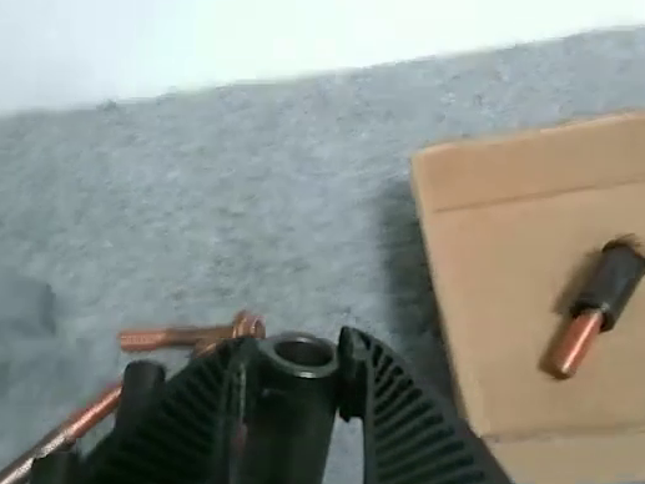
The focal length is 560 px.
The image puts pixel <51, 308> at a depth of 11.8 inches.
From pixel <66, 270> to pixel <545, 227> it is 10.3 inches.
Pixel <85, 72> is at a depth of 18.1 inches.
